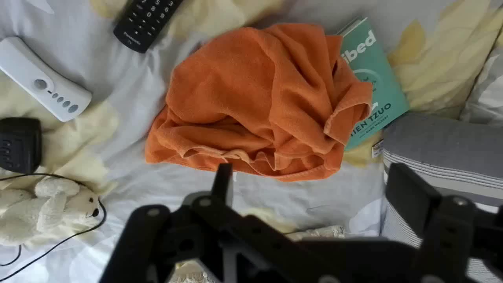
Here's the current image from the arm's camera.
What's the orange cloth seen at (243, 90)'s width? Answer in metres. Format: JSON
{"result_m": 0.313}
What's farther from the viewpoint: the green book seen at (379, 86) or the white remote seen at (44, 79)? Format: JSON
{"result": "green book"}
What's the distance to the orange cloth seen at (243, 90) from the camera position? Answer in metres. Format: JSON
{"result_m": 0.435}
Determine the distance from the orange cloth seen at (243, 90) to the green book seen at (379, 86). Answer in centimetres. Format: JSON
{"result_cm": 27.8}
